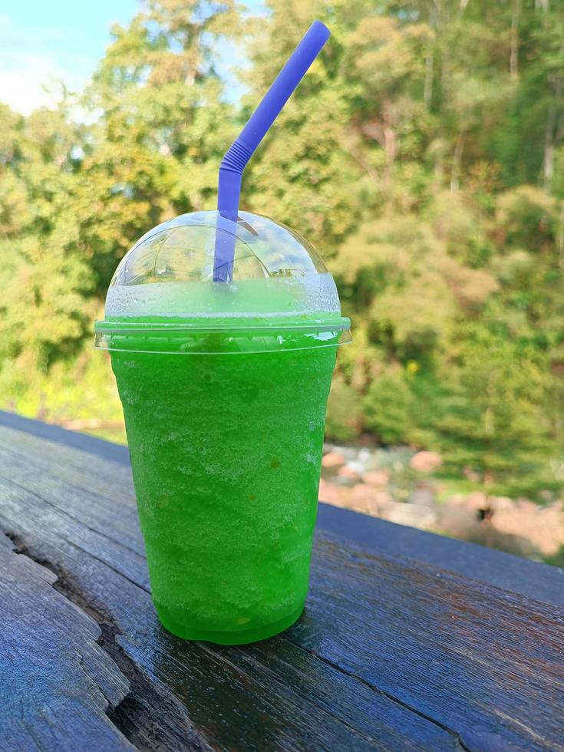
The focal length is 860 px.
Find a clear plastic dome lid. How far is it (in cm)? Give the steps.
Position in the image: (221, 306)
Edges: (108, 290), (334, 285)
Span in the image = sqrt((334 - 108)**2 + (290 - 285)**2) = 226 px
Actual span ~ 8.9 cm
Distance from the camera = focal length * actual span / span in the image = 860 * 8.9 / 226 = 33.9 cm
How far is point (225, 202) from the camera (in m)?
0.342
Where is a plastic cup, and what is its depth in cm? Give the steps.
Position in the image: (224, 417)
Edges: (212, 212), (230, 641)
Span in the image = sqrt((230 - 212)**2 + (641 - 212)**2) = 429 px
Actual span ~ 16.9 cm
Distance from the camera = focal length * actual span / span in the image = 860 * 16.9 / 429 = 33.9 cm
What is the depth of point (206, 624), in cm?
34.0
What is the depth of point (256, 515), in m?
0.337
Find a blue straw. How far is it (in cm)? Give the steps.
Position in the image: (252, 143)
Edges: (213, 278), (314, 21)
Span in the image = sqrt((314 - 213)**2 + (278 - 21)**2) = 276 px
Actual span ~ 11.0 cm
Distance from the camera = focal length * actual span / span in the image = 860 * 11.0 / 276 = 34.3 cm
